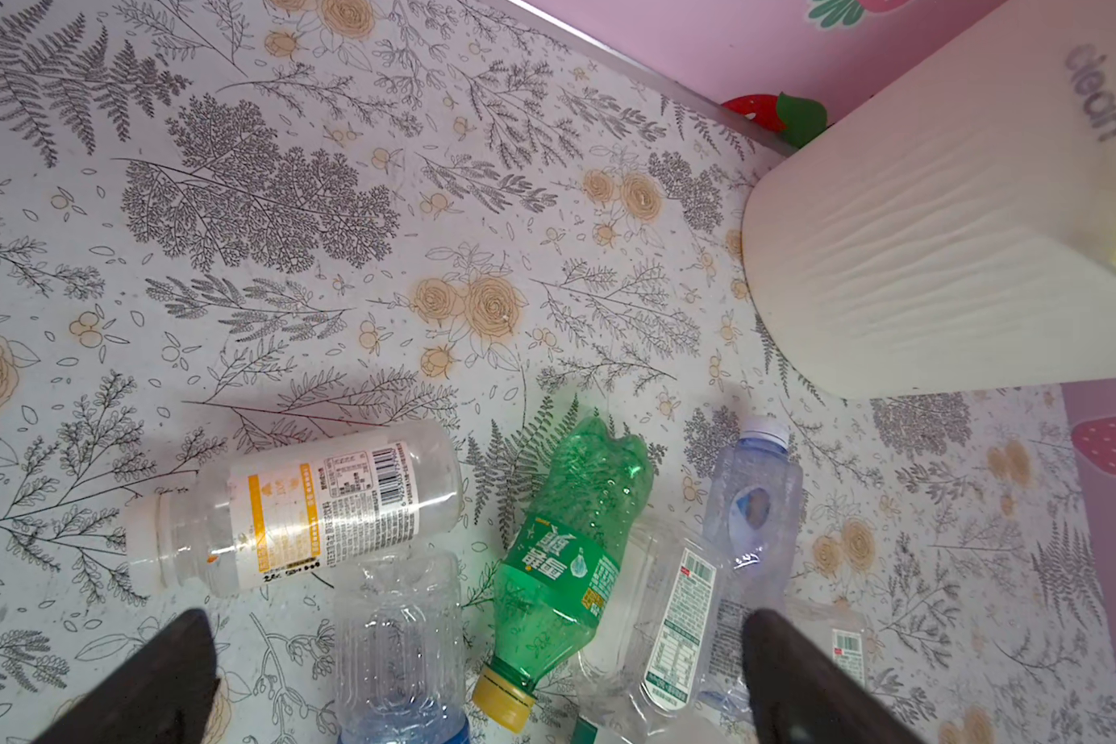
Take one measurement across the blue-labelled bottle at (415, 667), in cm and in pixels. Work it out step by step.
Actual span: about 6.0 cm
Edge pixels: (335, 671), (462, 666)
Apparent span = sqrt((462 - 335)^2 + (671 - 666)^2) = 127 px
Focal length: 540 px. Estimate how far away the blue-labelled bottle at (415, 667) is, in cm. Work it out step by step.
Depth = focal length * actual span / apparent span = 540 * 6.0 / 127 = 25.5 cm
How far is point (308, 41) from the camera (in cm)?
36.7
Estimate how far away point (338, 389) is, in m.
0.32
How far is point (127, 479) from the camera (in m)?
0.27
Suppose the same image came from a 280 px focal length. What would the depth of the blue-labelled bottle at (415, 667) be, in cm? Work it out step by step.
Depth = focal length * actual span / apparent span = 280 * 6.0 / 127 = 13.2 cm
